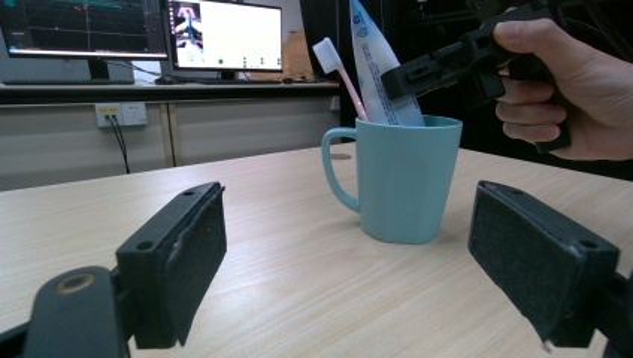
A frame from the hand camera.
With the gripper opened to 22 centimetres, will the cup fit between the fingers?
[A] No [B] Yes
B
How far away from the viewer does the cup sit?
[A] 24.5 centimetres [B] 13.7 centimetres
A
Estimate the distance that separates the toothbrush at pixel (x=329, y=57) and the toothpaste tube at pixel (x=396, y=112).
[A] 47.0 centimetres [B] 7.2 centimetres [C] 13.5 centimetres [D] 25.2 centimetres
B
